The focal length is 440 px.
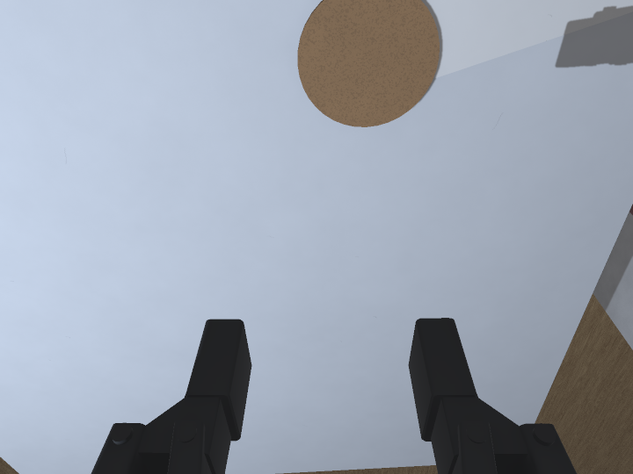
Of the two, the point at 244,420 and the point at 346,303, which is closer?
the point at 346,303

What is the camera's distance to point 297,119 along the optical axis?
0.347 m

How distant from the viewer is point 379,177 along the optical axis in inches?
15.02

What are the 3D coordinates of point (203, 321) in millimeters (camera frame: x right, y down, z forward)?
(-127, 95, 494)

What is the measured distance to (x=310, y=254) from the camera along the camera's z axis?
435 mm

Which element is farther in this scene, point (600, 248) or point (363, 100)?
point (600, 248)

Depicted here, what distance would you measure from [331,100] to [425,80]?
0.071 m

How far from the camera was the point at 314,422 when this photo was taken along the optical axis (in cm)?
63.4

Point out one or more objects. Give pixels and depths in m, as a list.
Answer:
- coaster [367,59]: 0.314 m

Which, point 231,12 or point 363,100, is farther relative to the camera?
point 363,100

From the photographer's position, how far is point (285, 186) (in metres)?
0.385

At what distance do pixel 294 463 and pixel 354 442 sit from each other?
0.379 ft

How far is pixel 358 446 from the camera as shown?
0.681 meters

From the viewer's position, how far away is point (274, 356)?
536 mm

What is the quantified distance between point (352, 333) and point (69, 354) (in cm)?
33.7

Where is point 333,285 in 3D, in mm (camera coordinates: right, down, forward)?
(18, 51, 462)

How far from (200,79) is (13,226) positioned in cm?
23.5

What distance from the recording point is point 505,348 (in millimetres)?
535
